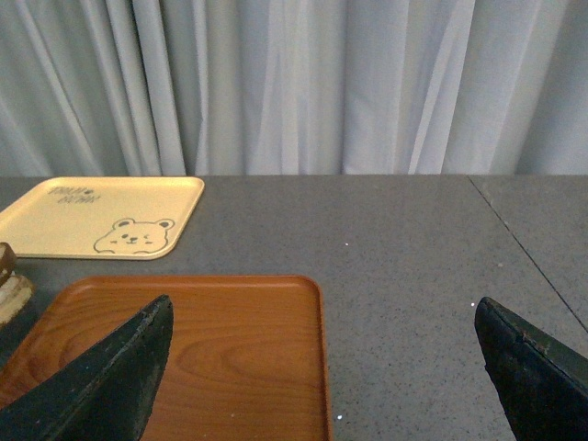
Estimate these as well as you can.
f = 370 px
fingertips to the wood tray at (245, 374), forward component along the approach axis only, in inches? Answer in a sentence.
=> The forward distance from the fingertips along the gripper's axis to the wood tray at (245, 374) is 6.0 in.
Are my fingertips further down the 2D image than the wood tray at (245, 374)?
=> No.
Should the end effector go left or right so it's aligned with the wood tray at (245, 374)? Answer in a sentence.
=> To reach the wood tray at (245, 374), the hand has to go left.
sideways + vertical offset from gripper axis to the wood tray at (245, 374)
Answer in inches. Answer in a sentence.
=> The in-plane displacement from the gripper axis to the wood tray at (245, 374) amounts to 2.1 in to the left and 8.9 in down.
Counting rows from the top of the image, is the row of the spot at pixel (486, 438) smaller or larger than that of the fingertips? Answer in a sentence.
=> The row number is larger for the spot at pixel (486, 438).
